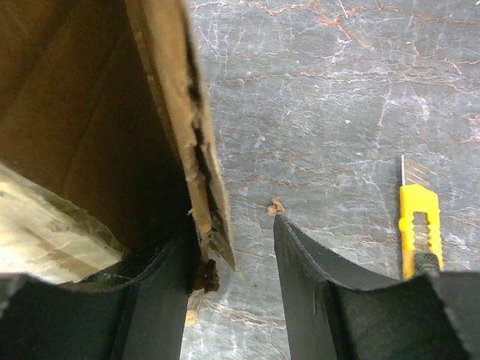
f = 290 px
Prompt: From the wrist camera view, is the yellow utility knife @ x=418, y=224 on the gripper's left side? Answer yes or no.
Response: no

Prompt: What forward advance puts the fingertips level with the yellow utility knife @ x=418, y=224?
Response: 19 mm ahead.

